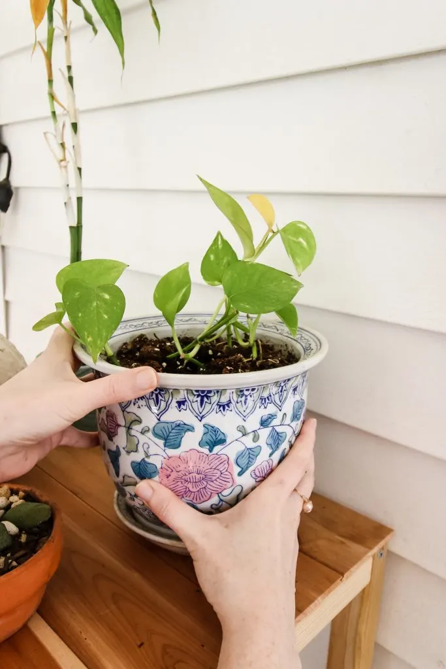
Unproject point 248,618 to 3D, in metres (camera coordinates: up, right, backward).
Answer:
(-0.29, 0.03, -0.50)

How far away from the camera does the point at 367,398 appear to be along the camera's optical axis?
0.73 m

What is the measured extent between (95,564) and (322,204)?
58cm

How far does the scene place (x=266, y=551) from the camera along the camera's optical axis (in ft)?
1.76

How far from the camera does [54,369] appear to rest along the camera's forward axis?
61cm

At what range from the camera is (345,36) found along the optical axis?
0.64 metres

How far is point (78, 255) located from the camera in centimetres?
101

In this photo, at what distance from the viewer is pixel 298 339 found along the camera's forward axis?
67 centimetres

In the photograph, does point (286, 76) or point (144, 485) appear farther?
point (286, 76)

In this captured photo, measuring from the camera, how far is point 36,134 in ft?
4.21

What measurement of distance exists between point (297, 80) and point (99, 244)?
0.63 metres

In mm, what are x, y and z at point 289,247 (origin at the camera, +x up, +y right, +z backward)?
(102, 78, -581)

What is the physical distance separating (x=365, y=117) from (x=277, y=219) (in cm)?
20

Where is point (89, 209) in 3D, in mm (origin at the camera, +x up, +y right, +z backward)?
(298, -319, -1187)

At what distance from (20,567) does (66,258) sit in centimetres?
93

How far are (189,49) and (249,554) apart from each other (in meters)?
0.78

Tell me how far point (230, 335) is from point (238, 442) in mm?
167

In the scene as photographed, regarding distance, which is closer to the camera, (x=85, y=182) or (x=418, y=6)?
(x=418, y=6)

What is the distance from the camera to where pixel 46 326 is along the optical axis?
0.60 metres

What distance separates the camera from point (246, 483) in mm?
576

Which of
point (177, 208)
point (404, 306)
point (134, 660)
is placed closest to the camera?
point (134, 660)

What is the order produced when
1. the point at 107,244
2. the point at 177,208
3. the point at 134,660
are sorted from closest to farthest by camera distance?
1. the point at 134,660
2. the point at 177,208
3. the point at 107,244

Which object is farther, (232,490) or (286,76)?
(286,76)
